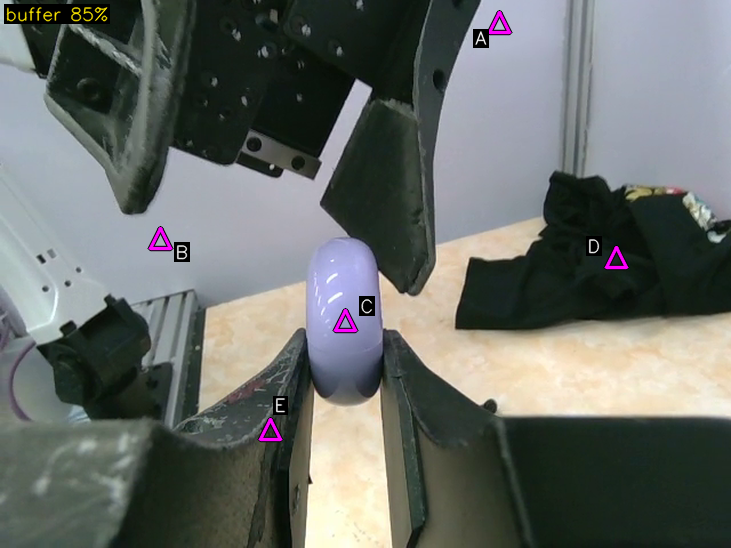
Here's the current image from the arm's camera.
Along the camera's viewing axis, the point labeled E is 7.2 centimetres out.
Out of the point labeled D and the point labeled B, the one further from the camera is the point labeled B.
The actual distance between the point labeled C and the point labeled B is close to 70.1 centimetres.
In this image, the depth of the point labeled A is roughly 70.9 centimetres.
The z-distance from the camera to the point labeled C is 11.4 centimetres.
